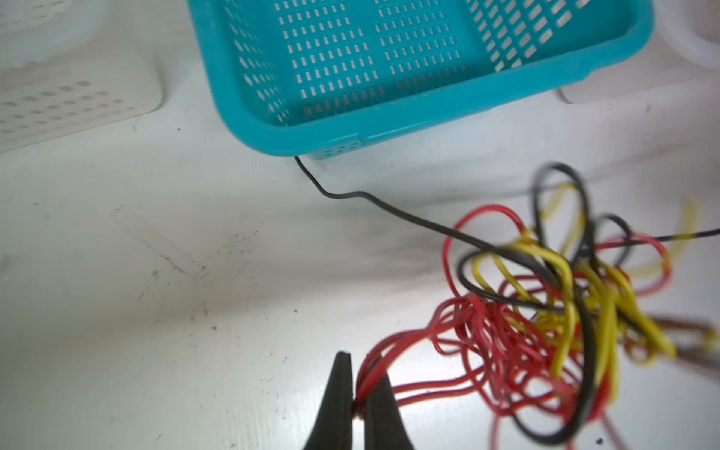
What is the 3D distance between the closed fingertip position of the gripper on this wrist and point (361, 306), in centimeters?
11.8

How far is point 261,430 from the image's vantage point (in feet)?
0.627

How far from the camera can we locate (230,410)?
0.627 ft

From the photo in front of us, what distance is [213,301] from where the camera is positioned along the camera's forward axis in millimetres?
202

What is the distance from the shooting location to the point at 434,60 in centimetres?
25.3

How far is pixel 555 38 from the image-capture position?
0.192 meters

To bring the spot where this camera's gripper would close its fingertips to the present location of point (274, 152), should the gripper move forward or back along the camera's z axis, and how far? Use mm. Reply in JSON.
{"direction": "forward", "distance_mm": 25}

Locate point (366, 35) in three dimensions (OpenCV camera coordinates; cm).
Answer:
(0.6, -17.6, 25.0)

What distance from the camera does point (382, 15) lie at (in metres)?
0.255

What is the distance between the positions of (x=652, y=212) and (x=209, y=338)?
427 millimetres

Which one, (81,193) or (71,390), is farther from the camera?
(81,193)

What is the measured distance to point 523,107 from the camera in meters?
0.256

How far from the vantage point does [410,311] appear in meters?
0.215

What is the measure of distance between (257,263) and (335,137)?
0.134 meters

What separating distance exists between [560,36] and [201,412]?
1.245 ft

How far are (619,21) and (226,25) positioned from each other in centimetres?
23.7

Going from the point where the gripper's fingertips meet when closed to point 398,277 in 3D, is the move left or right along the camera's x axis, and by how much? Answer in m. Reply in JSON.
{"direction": "right", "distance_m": 0.034}

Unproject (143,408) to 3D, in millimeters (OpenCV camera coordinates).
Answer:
(-161, 128, 186)

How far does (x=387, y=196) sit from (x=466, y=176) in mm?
79

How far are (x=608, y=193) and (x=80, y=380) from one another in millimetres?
479

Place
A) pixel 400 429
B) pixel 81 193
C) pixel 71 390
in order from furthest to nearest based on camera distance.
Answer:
pixel 81 193 → pixel 71 390 → pixel 400 429

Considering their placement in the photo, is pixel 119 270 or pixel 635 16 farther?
pixel 119 270

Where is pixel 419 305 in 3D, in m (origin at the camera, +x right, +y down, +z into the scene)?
(0.052, 0.065, 0.216)

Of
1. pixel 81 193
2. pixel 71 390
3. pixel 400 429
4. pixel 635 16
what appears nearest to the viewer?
pixel 400 429

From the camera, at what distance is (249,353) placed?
0.198 meters

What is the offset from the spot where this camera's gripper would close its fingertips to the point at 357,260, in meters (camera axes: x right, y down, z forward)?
(-0.001, -0.022, 0.123)

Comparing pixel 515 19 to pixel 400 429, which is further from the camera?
pixel 515 19
